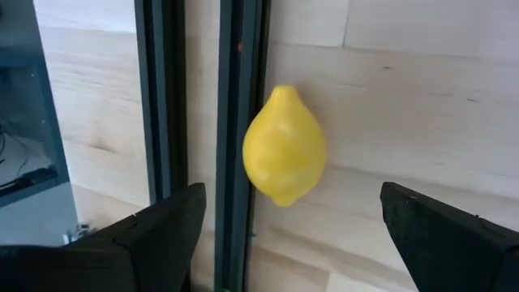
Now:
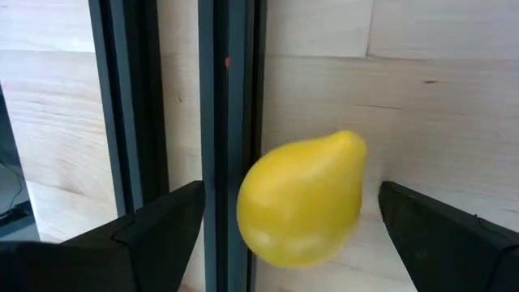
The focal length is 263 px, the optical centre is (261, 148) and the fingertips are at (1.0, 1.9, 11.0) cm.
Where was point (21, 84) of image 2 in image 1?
[64, 57]
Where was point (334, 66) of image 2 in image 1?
[319, 52]
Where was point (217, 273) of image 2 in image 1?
[224, 210]
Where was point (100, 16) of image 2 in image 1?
[142, 6]
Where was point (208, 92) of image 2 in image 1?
[223, 69]
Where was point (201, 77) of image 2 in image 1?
[220, 59]
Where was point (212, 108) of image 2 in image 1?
[226, 81]
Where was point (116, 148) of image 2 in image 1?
[149, 117]
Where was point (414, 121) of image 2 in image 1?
[376, 96]
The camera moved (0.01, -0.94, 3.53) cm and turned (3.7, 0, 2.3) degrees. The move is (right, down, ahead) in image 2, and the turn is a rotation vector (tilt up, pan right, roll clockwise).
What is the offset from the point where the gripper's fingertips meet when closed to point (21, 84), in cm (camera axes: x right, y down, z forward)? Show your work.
Match in image 1: (64, 57)
Lens distortion: small
With the camera's turn undone = (64, 57) rotated by (-3.7, 0, -2.3) degrees = (65, 83)
Disparity in x = 65 - 21 = 44 px
Pixels from centre = 65 - 261 = -196 px
Depth = (focal length * move right - pixels from centre * move ahead) / disparity = (263 * 0.01 - (-196) * 3.53) / 44 = (2.63 - (-691.88)) / 44 = 694.51 / 44 = 15.8 cm
Right of the camera ≈ -14.6 cm
Down from the camera ≈ -3.9 cm
From the fingertips = (right, down, depth) - fingertips = (-14.6, -3.9, 15.8) - (1.0, 1.9, 11.0) = (-15.6, -5.8, 4.8) cm
Is that point where the fingertips would close? no
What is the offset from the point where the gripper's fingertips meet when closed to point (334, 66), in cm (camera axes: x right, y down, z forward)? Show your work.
Match in image 1: (319, 52)
Lens distortion: small
With the camera's turn undone = (319, 52) rotated by (-3.7, 0, -2.3) degrees = (314, 69)
Disparity in x = 314 - 334 = -20 px
Pixels from centre = 314 - 261 = 53 px
Depth = (focal length * move right - pixels from centre * move ahead) / disparity = (263 * 0.01 - 53 * 3.53) / (-20) = (2.63 - 187.09) / (-20) = -184.46 / (-20) = 9.2 cm
Right of the camera = (x - centre x) * depth / focal length = (334 - 261) * 9.2 / 263 = 2.6 cm
Down from the camera = (y - centre y) * depth / focal length = (66 - 148) * 9.2 / 263 = -2.9 cm
From the fingertips = (right, down, depth) - fingertips = (2.6, -2.9, 9.2) - (1.0, 1.9, 11.0) = (1.6, -4.8, -1.8) cm
Is that point where the fingertips would close? no
